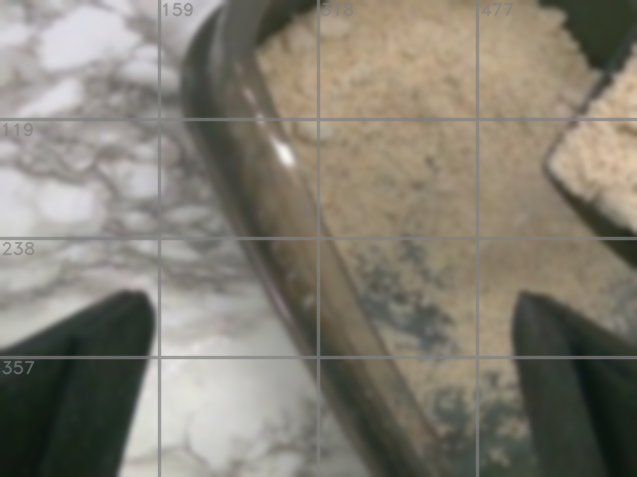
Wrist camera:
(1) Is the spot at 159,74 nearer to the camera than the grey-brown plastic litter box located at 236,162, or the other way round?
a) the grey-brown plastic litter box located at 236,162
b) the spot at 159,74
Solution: a)
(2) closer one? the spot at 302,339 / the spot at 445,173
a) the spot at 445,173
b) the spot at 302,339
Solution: b)
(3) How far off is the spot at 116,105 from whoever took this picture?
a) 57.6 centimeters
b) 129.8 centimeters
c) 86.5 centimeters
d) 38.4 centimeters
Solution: d)
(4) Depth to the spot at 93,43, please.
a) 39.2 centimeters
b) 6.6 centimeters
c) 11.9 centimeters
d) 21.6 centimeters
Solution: a)
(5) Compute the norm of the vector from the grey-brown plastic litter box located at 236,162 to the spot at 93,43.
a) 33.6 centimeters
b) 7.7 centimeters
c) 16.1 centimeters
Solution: c)
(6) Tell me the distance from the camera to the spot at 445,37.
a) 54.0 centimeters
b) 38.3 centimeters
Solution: b)
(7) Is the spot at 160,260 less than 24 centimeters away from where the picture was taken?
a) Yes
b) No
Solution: b)
